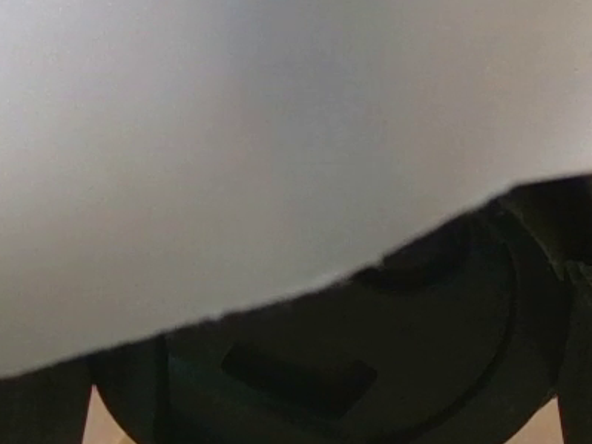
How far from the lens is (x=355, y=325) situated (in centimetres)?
14.6

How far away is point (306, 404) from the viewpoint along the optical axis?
0.498 feet

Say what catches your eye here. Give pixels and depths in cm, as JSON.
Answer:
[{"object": "takeout coffee", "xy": [328, 397], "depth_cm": 15.1}]

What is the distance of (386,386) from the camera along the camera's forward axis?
149mm

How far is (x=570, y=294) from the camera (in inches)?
5.43

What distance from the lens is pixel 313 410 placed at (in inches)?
5.98

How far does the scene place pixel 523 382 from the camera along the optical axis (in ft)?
0.47

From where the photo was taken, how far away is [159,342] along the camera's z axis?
0.485ft

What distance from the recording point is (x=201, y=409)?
0.15 meters
